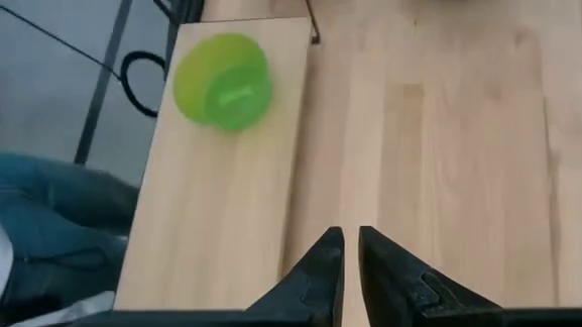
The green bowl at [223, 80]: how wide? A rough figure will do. Roughly 0.11 m.
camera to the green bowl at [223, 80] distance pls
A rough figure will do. Roughly 0.42 m.
